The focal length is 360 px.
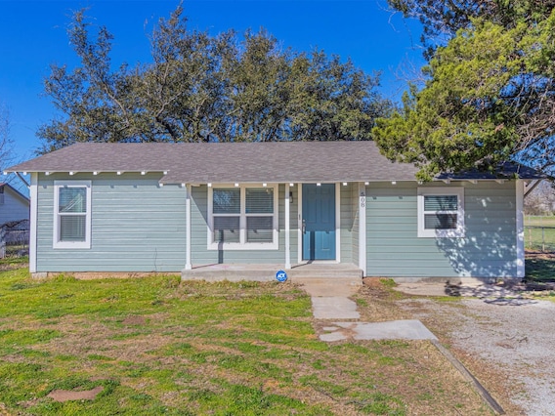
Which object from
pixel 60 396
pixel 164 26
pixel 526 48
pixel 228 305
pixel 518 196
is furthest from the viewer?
pixel 164 26

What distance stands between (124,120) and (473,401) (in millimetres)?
18956

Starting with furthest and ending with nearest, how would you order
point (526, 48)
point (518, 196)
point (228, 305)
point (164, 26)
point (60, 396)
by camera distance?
point (164, 26) > point (518, 196) > point (228, 305) > point (526, 48) > point (60, 396)

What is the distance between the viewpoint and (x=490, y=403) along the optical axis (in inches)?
120

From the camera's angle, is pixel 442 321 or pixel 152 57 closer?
pixel 442 321

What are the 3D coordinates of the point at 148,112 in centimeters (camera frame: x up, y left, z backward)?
(485, 659, -1845)

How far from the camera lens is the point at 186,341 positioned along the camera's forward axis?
4.60 metres

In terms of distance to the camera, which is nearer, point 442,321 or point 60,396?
point 60,396

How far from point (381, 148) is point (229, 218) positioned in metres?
4.34

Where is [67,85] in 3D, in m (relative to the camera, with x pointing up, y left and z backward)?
(6.41, 10.96, -18.94)

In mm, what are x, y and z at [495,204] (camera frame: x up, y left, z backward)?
(79, -5027, -8365)

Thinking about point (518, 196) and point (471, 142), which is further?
point (518, 196)

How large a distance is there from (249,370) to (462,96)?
4611 mm

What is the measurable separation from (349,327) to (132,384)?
3.02 m

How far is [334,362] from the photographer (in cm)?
394

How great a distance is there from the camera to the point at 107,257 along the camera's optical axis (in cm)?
904

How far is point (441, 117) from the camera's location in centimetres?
550

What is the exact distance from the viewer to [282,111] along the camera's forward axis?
60.8 ft

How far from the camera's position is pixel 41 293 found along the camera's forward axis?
753 cm

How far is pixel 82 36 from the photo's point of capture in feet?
61.3

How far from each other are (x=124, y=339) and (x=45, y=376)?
3.88 ft

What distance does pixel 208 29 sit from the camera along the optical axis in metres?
19.6

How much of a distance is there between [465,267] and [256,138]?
12.9 m
